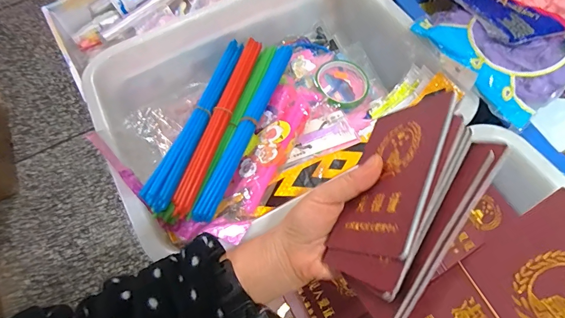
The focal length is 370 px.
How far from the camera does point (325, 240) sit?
0.295m

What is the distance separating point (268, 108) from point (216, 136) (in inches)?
3.52

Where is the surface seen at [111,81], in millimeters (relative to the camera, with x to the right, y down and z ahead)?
(-254, -115, 545)

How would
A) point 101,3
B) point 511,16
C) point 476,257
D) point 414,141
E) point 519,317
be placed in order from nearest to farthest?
point 519,317
point 476,257
point 414,141
point 511,16
point 101,3

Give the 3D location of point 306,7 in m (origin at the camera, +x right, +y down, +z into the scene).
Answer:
(0.041, -0.258, 0.624)

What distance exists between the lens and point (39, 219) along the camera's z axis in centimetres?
113.5

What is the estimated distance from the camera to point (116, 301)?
31.2 cm

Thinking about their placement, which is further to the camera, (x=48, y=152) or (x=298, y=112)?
(x=48, y=152)

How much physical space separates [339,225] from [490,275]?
0.110 metres

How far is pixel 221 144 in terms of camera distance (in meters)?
0.478

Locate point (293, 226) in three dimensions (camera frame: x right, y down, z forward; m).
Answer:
(0.009, 0.054, 0.297)

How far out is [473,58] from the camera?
0.458m

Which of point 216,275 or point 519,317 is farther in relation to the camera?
point 216,275

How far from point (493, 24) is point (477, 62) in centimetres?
5.5

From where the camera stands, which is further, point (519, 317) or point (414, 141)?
point (414, 141)

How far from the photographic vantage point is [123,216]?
1122 millimetres

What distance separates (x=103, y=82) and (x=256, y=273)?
1.288 feet

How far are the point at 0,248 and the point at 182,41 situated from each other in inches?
37.84

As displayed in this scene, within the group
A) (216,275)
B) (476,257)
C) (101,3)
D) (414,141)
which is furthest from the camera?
(101,3)

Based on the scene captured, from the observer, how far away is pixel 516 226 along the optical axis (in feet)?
0.667

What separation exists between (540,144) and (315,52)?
0.357m

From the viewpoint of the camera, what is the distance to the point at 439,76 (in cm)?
49.5

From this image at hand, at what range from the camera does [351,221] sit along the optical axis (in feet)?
0.904
